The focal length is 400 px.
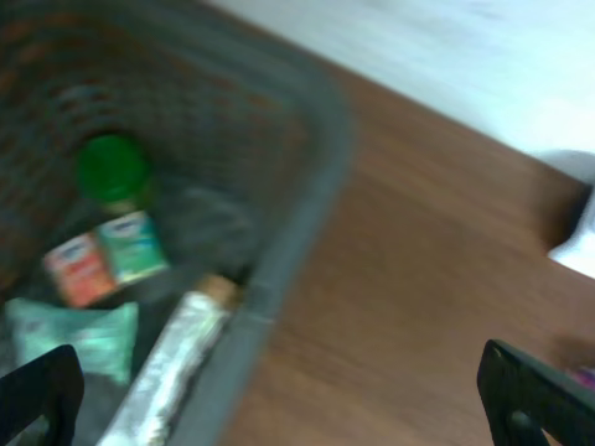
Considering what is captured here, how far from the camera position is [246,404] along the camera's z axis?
46.4 cm

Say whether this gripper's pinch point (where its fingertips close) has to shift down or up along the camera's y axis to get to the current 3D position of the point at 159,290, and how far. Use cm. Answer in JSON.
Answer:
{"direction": "down", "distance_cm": 4.4}

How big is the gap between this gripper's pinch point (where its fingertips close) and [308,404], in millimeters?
419

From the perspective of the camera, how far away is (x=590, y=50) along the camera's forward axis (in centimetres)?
44.9

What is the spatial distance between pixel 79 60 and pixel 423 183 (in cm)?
45.2

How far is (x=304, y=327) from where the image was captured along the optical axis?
50.0 centimetres

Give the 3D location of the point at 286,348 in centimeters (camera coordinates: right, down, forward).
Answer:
(-1.3, 15.3, 49.0)

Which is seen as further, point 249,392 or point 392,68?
point 392,68

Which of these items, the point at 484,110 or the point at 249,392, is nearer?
the point at 249,392

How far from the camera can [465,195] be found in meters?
0.59

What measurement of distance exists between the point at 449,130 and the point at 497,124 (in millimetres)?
66

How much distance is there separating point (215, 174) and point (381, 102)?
309 millimetres

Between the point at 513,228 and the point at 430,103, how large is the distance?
22.1cm

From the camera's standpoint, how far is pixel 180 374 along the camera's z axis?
1.296 feet

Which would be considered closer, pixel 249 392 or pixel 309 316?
pixel 249 392

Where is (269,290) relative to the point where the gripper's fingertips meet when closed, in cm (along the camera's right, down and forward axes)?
(-1.1, 0.3, 12.7)

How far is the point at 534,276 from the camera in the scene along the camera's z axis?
1.837ft

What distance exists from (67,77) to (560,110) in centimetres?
58.0

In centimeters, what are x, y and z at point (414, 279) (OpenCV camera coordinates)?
(15.5, 7.5, 53.8)

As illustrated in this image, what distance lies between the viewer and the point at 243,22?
2.128 feet

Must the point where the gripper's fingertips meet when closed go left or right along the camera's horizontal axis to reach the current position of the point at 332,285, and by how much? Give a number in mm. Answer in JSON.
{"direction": "right", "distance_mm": 49}

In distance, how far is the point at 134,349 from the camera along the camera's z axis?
1.430 ft

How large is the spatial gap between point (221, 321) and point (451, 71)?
444mm

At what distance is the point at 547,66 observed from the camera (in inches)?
19.10

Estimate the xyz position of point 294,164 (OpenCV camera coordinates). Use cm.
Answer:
(-0.3, -4.9, 33.4)

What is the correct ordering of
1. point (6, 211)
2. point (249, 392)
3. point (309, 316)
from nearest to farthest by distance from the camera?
1. point (6, 211)
2. point (249, 392)
3. point (309, 316)

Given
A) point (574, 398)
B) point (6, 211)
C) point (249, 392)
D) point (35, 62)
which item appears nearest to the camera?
point (574, 398)
